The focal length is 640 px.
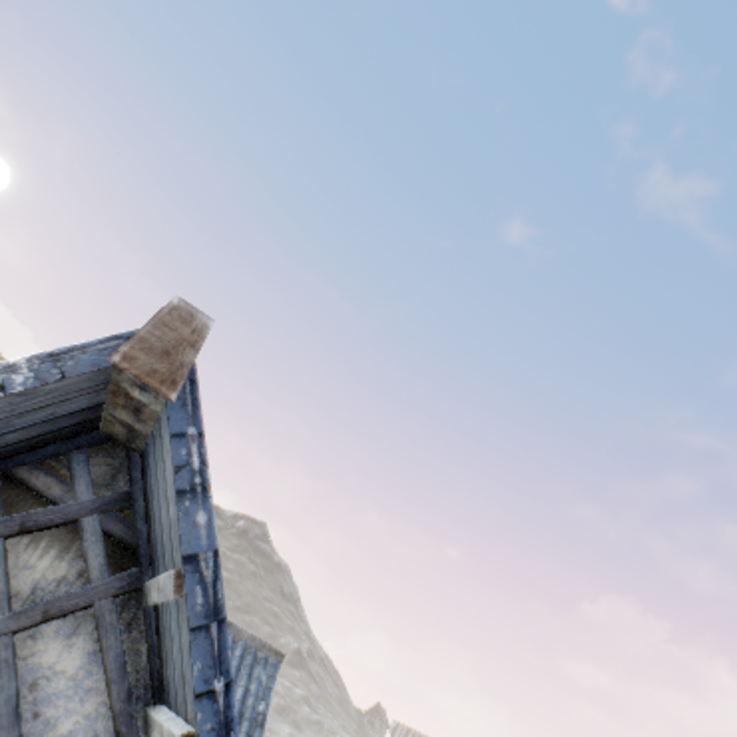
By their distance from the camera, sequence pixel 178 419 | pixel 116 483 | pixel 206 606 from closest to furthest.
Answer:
pixel 206 606, pixel 178 419, pixel 116 483

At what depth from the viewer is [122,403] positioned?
2263 millimetres

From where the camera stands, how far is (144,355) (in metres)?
2.03

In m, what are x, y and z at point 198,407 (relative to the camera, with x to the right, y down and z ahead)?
(-0.57, 0.13, 2.11)

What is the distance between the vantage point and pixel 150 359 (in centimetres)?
204

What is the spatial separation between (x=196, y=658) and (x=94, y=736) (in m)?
0.89

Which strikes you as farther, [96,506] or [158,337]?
[96,506]

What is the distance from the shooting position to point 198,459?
2.03 metres

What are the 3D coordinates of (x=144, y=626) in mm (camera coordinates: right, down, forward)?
(-909, 1042, 2551)

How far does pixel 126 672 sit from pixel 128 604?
9.7 inches

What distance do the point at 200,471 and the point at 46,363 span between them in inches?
22.8

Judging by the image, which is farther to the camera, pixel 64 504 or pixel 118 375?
pixel 64 504

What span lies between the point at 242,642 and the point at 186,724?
25.2 ft

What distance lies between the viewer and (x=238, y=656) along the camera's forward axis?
28.9ft

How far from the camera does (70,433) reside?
2.55m

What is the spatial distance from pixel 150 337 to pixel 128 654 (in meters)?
1.32

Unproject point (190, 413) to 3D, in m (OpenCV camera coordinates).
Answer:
(-0.59, 0.15, 2.06)

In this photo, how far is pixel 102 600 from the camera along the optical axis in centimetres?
249

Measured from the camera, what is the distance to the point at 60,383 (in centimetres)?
195

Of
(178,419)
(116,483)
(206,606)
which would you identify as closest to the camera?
(206,606)

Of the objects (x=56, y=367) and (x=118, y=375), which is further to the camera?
(x=118, y=375)

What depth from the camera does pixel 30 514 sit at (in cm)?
248

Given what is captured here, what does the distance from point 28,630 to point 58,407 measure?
91cm
